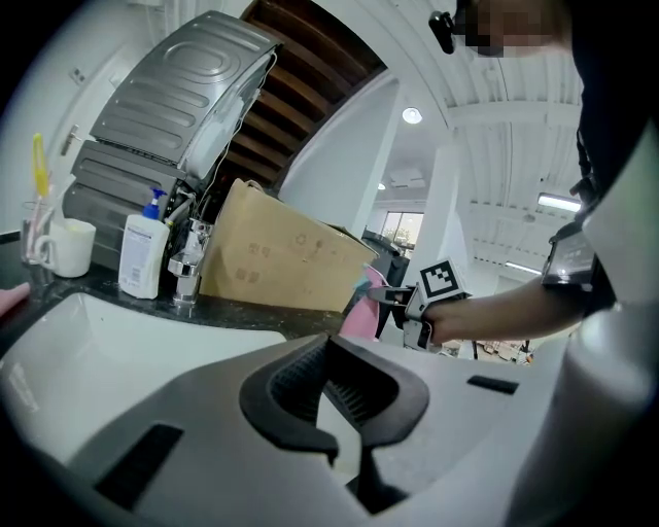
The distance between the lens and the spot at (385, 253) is 49.0 inches.
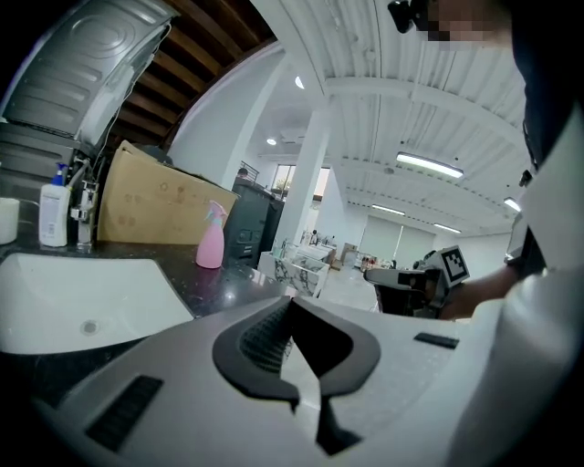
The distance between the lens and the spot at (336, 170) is 134.3 inches.
